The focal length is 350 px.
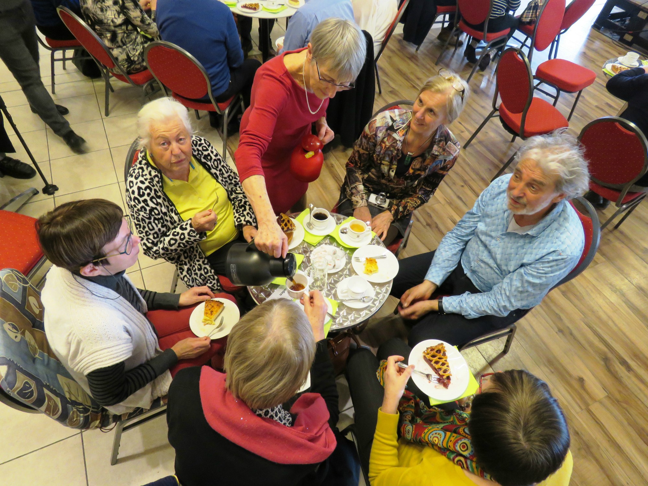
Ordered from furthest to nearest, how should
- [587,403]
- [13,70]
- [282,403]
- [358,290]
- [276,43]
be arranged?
[276,43], [13,70], [587,403], [358,290], [282,403]

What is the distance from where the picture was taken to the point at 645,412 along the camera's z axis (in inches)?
88.7

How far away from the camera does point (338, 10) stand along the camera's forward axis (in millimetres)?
2729

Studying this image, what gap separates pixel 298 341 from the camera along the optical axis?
39.7 inches

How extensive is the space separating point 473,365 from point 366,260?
1.22m

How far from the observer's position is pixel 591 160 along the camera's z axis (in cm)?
275

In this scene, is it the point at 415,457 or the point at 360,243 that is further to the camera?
the point at 360,243

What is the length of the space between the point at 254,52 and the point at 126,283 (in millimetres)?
3979

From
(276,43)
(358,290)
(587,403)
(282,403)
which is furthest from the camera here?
(276,43)

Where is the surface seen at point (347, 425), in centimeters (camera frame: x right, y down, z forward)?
(13, 106, 206)

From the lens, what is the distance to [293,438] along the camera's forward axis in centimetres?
100

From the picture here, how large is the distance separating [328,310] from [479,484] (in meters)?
0.81

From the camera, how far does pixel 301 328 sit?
1.03 metres

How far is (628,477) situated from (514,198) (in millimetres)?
1765

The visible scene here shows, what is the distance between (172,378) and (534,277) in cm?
172

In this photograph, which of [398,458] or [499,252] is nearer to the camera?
[398,458]

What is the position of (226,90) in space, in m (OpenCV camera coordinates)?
(-0.83, -1.30, 3.02)

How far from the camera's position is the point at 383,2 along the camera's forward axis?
331 cm

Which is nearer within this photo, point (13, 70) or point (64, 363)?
point (64, 363)

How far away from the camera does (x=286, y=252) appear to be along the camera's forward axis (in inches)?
58.6

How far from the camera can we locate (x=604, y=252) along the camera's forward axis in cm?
309

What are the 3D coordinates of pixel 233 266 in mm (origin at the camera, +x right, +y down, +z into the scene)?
(-364, 94, 1420)

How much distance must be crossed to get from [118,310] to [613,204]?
13.9 feet
